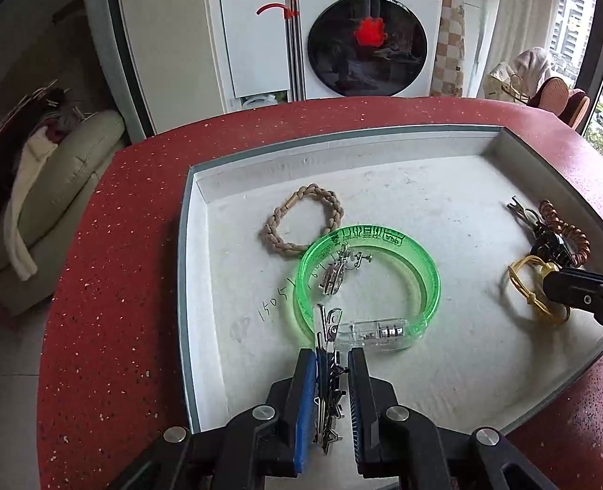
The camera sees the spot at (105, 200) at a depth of 0.26 meters.
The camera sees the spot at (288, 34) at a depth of 0.76 meters.
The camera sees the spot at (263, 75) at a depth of 1.06 meters.
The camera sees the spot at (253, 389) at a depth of 0.12 meters.
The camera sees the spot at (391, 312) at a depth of 0.14 meters.
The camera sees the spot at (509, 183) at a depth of 0.21 meters.
